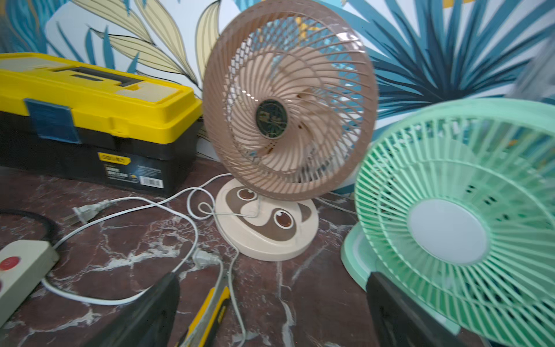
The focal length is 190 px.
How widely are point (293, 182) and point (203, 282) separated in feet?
0.633

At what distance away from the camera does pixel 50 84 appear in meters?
0.285

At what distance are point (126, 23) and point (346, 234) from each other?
68.1cm

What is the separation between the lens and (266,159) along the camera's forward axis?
0.981ft

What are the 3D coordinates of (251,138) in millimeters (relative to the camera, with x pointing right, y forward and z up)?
(-32, 290, 46)

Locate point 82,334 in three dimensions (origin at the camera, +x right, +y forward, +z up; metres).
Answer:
(-0.215, 0.219, -0.172)

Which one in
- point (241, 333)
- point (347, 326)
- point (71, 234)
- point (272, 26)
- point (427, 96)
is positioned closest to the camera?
point (272, 26)

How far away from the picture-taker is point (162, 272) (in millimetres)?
288

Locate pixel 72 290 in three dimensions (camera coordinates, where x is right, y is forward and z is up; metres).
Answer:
(-0.258, 0.249, -0.143)

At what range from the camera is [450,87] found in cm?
39.8

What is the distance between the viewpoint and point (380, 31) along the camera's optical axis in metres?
0.379

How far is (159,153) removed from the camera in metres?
0.315

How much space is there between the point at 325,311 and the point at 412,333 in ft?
0.875

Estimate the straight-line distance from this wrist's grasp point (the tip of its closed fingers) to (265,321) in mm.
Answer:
220

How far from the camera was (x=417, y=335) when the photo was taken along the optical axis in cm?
6.4

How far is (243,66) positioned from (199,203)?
0.273 m

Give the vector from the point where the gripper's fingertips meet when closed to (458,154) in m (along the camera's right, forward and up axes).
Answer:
(0.159, 0.072, 0.064)

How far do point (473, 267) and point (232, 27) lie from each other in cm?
34.3

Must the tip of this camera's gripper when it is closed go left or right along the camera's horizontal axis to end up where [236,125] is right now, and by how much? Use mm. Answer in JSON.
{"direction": "left", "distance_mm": 55}

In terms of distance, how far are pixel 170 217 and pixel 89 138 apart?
0.567ft

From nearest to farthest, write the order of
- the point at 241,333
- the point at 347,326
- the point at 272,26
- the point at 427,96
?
1. the point at 272,26
2. the point at 241,333
3. the point at 347,326
4. the point at 427,96

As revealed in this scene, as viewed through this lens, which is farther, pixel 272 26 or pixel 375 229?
pixel 375 229

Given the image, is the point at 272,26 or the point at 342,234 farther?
the point at 342,234

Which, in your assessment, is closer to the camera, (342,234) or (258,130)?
(258,130)

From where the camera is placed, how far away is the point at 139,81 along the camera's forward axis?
386 millimetres

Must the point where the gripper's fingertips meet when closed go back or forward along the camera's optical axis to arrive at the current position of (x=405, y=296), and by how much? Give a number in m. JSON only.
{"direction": "back", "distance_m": 0.019}

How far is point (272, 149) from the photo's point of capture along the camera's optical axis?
289 mm
